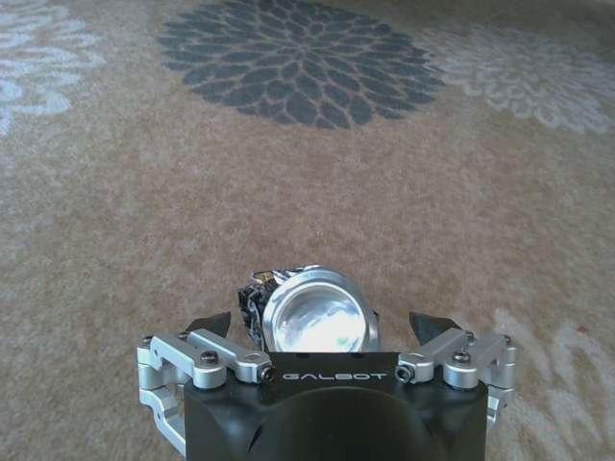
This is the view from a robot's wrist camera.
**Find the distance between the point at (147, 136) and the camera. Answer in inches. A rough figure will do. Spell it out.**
fourteen inches

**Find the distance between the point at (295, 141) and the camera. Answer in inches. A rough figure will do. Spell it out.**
fifteen inches

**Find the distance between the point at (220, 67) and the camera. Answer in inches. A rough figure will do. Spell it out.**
eighteen inches

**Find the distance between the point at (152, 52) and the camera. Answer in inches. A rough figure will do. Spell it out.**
eighteen inches

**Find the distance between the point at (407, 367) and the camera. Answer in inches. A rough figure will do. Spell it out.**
five inches

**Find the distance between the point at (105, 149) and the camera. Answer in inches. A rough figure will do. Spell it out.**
thirteen inches

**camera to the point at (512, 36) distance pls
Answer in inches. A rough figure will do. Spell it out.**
twenty-five inches

